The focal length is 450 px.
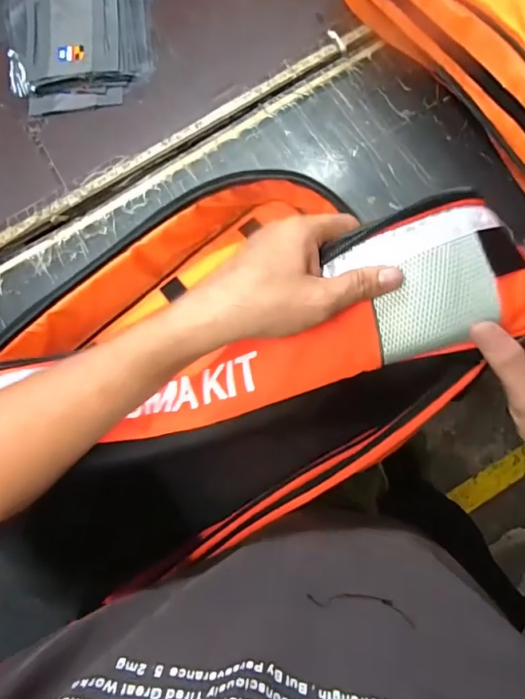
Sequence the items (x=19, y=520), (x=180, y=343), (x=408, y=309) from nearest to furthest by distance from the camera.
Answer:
(x=180, y=343) → (x=408, y=309) → (x=19, y=520)

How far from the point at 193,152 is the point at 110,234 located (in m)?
0.214

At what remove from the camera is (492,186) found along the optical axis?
746mm

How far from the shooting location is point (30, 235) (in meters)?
0.807

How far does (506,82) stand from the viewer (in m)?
0.566

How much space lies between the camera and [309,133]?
2.590 ft

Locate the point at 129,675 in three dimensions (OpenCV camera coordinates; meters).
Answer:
(-0.065, 0.159, 0.232)

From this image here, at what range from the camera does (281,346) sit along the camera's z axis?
1.083 ft

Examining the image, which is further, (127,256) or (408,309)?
(127,256)

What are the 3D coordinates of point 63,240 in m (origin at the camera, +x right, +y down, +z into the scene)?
(-0.354, -0.199, 0.805)

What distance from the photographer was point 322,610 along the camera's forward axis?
0.943 feet

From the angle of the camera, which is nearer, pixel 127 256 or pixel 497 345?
pixel 497 345

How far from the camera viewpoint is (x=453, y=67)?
0.630 m

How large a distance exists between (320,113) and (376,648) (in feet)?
2.684

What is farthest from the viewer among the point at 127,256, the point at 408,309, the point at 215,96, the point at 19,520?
the point at 215,96

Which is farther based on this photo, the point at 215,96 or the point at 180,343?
the point at 215,96

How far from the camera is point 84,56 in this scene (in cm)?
80.9

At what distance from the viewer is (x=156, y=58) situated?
816 millimetres

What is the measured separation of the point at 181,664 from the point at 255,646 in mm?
41

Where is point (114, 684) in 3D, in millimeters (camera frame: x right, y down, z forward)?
(-70, 159, 226)

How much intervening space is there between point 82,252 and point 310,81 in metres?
0.526

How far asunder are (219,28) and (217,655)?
3.177ft

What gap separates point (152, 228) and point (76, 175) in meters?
0.242
